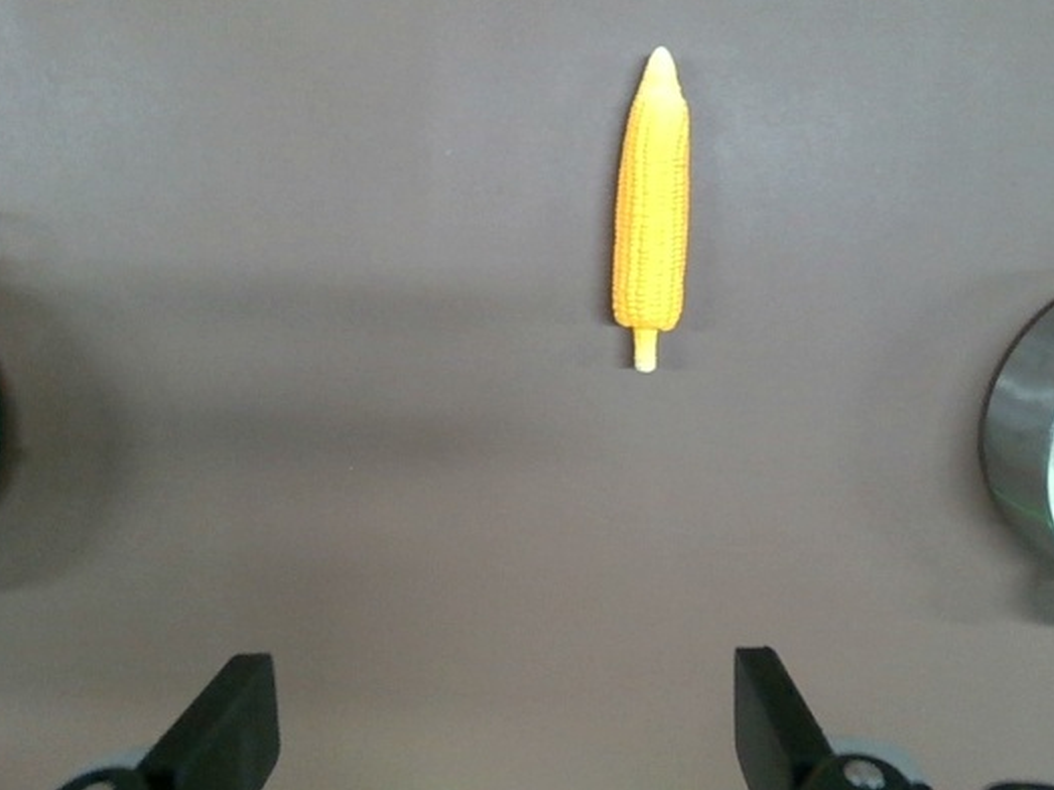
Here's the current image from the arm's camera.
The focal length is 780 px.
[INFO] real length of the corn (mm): 212
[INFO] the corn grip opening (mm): 46
